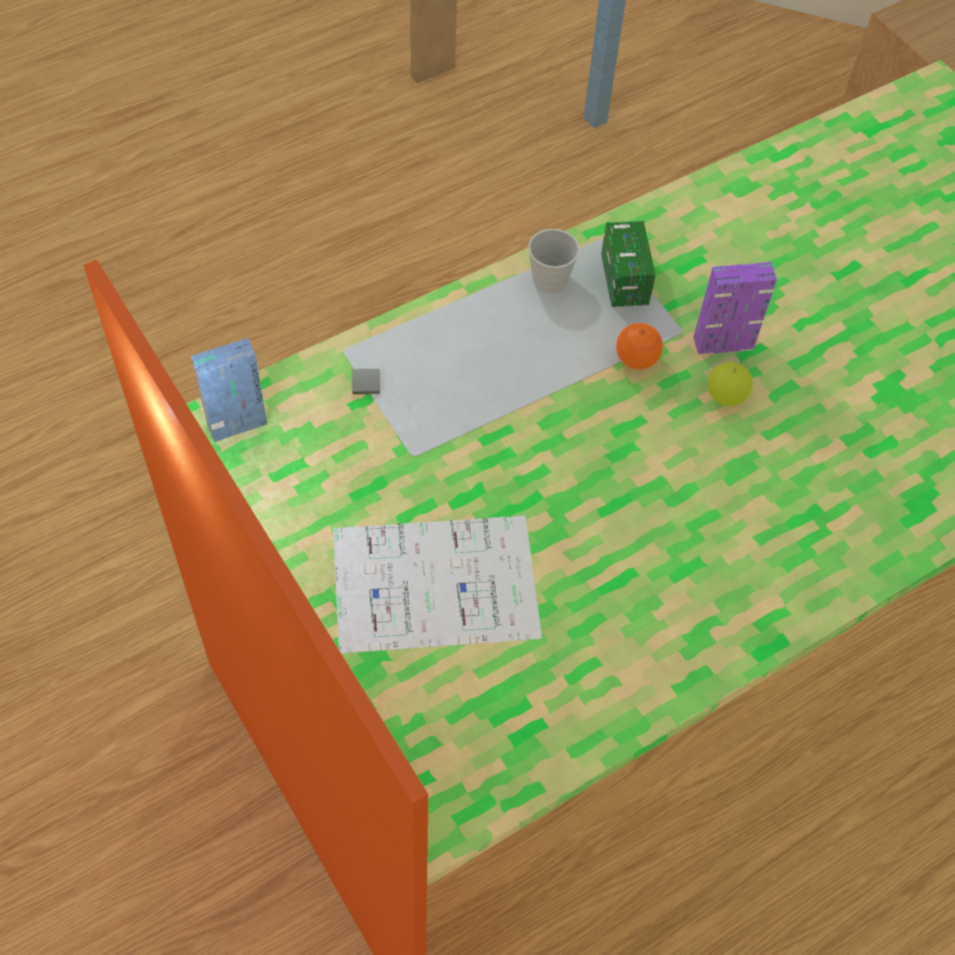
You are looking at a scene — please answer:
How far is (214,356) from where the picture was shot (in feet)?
6.631

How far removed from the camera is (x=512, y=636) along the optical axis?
199.7 cm

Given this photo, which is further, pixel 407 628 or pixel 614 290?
pixel 614 290

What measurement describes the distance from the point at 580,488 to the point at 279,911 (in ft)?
3.766

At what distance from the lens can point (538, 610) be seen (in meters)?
2.021

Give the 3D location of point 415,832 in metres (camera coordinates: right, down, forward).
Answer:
(-0.071, 0.408, 1.562)

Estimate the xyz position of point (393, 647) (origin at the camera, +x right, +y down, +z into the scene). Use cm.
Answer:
(-12.2, 24.7, 198.2)

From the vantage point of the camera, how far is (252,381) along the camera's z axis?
6.807 ft

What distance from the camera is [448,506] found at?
2.112 m

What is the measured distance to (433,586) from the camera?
6.681 feet

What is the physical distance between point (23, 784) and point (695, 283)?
1.696m

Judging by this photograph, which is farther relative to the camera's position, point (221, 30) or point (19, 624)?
point (221, 30)

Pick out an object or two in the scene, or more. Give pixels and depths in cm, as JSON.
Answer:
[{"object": "cup", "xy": [552, 259], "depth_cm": 236.1}]

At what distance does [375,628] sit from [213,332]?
1.650 meters

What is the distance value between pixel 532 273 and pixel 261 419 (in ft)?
1.758

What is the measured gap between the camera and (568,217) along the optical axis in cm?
370.0

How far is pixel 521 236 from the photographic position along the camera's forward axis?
144.00 inches

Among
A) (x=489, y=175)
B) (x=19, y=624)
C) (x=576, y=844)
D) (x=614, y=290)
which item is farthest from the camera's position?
(x=489, y=175)
